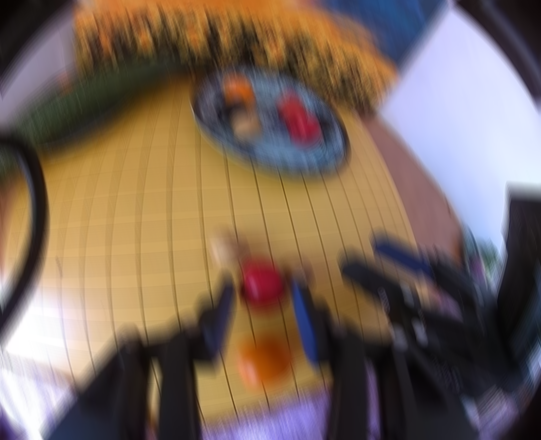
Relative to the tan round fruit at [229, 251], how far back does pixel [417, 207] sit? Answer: 137 mm
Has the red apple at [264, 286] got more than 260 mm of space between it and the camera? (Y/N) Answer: N
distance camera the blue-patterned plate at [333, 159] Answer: 194 mm
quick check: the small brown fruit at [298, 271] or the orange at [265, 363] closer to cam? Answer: the orange
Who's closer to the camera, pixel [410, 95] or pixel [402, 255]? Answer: pixel [402, 255]
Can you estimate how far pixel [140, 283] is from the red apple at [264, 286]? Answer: 82 mm
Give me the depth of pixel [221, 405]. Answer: 101 mm
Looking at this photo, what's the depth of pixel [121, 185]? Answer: 134 mm
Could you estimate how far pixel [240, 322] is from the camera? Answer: 128 mm
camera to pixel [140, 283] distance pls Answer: 116 mm
